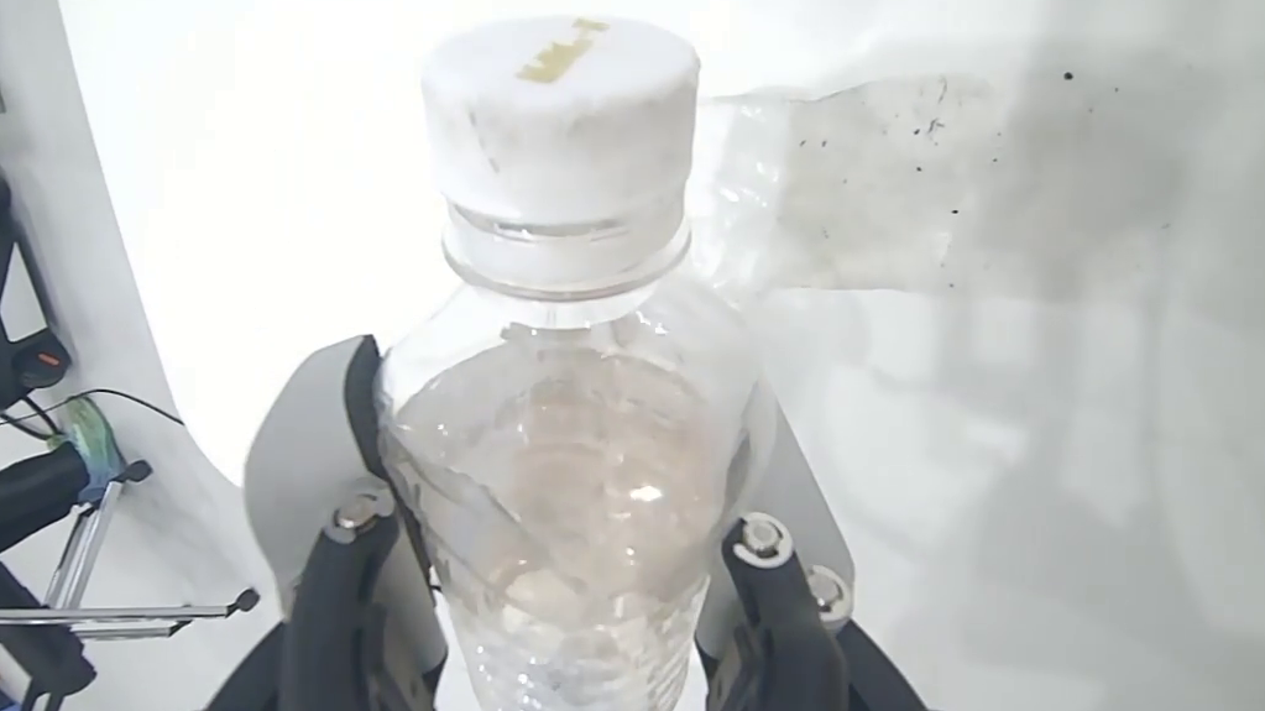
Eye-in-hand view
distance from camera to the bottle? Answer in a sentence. The bottle sits about 8.8 centimetres away.
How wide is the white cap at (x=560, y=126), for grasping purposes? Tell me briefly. 3.6 centimetres
